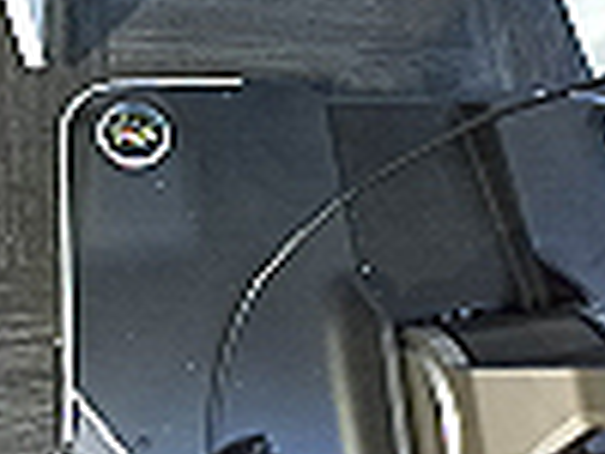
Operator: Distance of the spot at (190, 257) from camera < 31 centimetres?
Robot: No
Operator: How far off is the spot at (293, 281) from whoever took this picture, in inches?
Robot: 17.6 inches
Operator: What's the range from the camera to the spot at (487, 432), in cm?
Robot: 33.0 centimetres
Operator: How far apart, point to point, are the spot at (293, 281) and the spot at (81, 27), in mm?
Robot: 505 millimetres
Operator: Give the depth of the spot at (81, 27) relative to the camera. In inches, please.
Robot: 28.7 inches
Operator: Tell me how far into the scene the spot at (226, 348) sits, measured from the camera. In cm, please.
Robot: 41.2 centimetres
